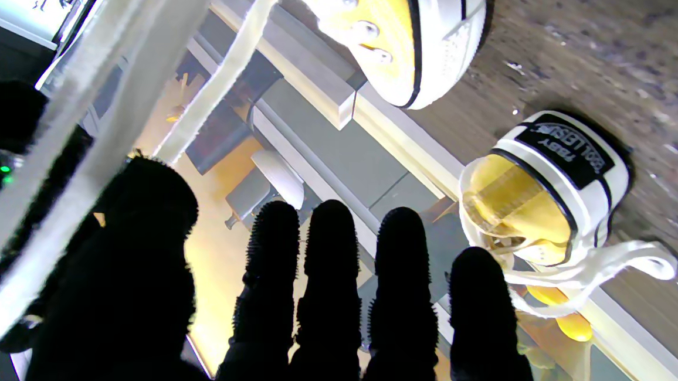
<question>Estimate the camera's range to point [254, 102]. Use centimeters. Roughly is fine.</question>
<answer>approximately 62 centimeters</answer>
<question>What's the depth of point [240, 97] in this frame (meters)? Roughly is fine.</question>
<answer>approximately 0.64 meters</answer>
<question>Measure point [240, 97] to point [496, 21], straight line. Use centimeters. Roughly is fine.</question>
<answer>approximately 56 centimeters</answer>
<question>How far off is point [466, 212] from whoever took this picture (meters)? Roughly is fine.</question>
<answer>approximately 0.18 meters</answer>
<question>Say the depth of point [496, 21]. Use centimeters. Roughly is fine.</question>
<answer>approximately 15 centimeters</answer>
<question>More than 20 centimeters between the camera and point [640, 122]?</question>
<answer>no</answer>
